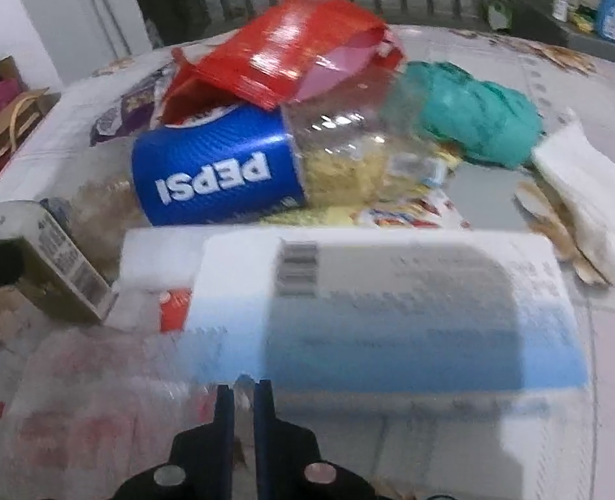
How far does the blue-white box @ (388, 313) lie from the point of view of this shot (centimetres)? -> 14.2 centimetres
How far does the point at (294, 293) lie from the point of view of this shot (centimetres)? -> 15.1 centimetres
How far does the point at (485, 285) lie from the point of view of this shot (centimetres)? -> 14.5 centimetres
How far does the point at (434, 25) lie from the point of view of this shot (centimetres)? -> 180.6 centimetres
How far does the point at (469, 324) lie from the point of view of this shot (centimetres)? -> 13.7 centimetres
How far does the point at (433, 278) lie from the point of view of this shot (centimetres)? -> 15.0 centimetres
